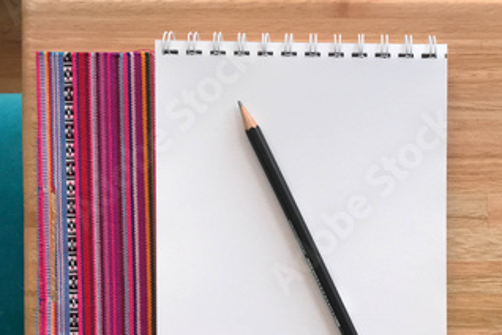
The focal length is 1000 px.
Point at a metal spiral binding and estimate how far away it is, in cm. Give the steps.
Position in the image: (291, 46)
Endpoints: (161, 46), (445, 56)
Size in pixels = √((445 − 161)² + (56 − 46)²) = 284 px
Physical size ≈ 14.8 cm
Distance from the camera = focal length × physical size / size in pixels = 1000 × 14.8 / 284 = 52.1 cm
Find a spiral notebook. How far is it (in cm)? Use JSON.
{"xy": [256, 263], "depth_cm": 52.0}
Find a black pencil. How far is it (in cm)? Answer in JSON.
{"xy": [316, 259], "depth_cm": 51.7}
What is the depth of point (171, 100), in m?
0.52
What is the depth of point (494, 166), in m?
0.53
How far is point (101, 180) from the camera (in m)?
0.52
